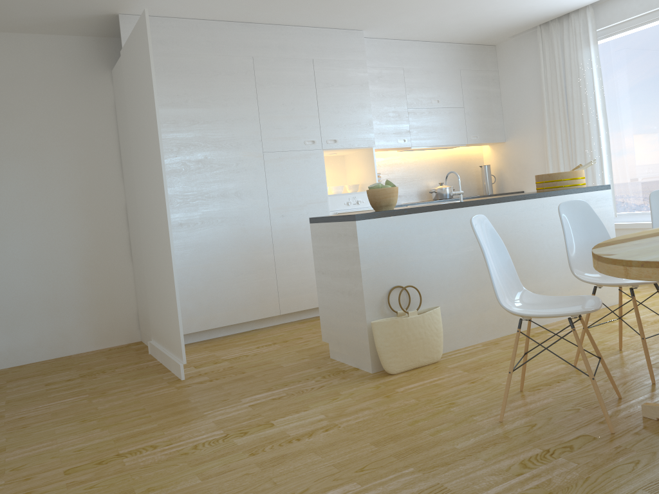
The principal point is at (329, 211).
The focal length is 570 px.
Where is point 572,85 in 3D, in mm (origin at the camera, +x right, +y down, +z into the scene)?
(2478, -1278, 5811)

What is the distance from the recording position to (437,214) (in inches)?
144

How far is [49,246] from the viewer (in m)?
4.73

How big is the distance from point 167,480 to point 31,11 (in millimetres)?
3628

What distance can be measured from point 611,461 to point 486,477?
454 mm

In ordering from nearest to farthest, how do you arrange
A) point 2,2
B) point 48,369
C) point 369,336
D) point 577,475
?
point 577,475
point 369,336
point 2,2
point 48,369

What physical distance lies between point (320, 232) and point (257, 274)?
1392 millimetres

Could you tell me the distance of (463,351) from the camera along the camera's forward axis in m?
3.64

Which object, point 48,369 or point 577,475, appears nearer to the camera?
point 577,475

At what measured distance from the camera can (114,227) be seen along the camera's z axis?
4.99m

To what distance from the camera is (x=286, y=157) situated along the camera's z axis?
515cm

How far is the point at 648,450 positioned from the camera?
2.09 metres

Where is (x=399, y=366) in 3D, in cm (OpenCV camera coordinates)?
(41, 91, 331)

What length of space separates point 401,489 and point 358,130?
3.96 m

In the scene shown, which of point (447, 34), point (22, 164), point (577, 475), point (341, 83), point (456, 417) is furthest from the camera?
point (447, 34)

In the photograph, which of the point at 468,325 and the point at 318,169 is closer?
the point at 468,325

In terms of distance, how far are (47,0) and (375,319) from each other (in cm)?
324

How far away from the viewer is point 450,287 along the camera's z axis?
3692mm

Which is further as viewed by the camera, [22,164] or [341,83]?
[341,83]

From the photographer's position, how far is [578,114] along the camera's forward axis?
5.79 metres

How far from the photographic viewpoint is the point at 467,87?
257 inches

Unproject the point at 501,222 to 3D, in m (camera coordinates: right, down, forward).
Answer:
(1.18, 0.08, 3.93)

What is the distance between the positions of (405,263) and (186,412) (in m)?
1.52
